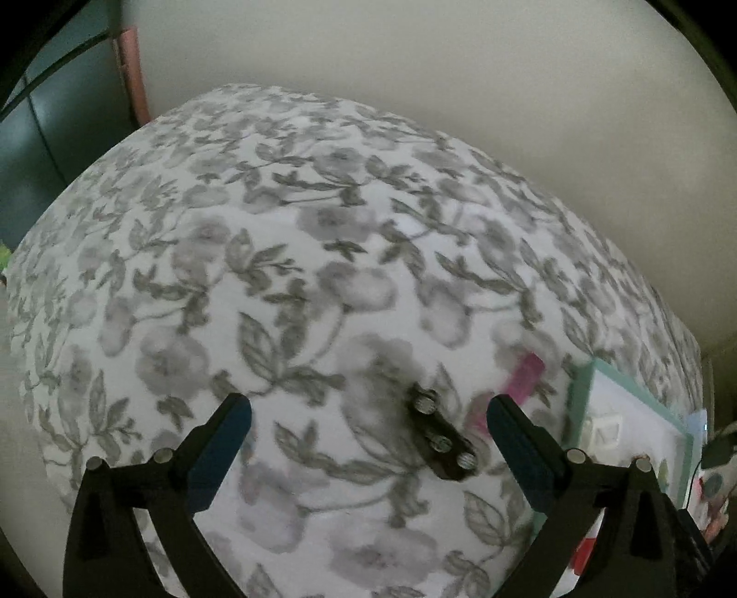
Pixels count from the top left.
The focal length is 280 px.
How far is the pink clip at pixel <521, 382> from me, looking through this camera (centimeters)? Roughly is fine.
20 centimeters.
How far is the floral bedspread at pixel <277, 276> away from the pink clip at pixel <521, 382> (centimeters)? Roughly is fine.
22 centimeters.
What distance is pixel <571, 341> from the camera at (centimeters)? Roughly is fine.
23 centimeters.
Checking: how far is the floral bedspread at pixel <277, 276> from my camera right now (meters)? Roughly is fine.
0.22 meters.
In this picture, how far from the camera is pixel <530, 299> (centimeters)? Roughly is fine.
24 centimeters.
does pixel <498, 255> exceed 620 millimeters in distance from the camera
No.
